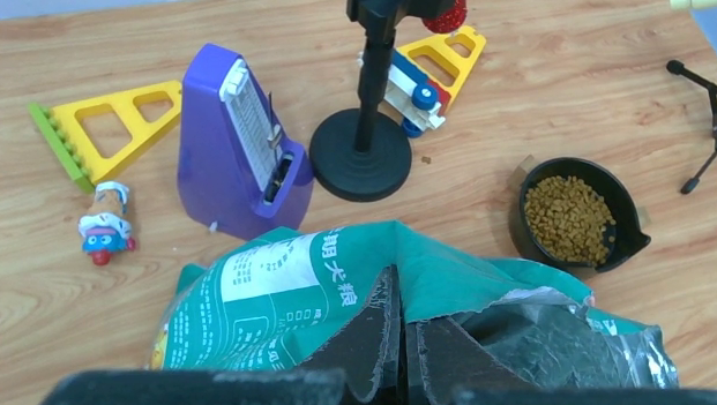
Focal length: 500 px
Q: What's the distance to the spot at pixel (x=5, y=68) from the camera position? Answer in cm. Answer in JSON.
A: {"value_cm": 56.0}
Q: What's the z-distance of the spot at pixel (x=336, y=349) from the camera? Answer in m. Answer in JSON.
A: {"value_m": 0.088}
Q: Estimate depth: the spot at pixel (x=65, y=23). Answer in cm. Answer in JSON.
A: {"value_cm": 59.0}
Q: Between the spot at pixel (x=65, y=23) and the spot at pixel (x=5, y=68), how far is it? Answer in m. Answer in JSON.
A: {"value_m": 0.079}
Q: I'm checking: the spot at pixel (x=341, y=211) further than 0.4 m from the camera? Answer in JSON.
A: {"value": true}
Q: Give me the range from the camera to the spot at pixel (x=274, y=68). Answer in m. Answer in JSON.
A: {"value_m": 0.588}
